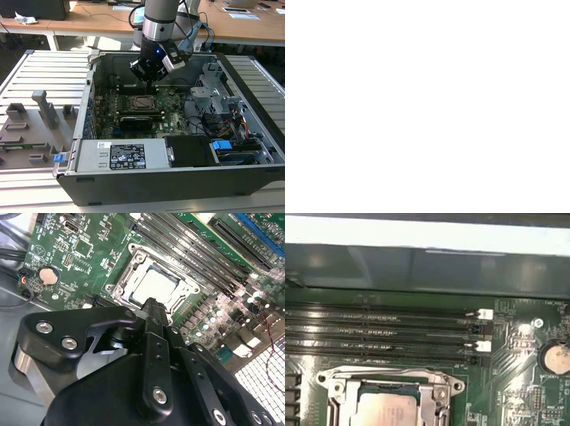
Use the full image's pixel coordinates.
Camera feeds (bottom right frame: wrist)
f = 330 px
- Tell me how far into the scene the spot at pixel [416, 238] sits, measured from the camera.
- 83 mm
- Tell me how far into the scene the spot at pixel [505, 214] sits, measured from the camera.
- 85 mm
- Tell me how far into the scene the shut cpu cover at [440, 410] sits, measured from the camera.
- 222 mm
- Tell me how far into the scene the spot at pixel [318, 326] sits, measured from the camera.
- 221 mm
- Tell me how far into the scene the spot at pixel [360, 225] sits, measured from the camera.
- 81 mm
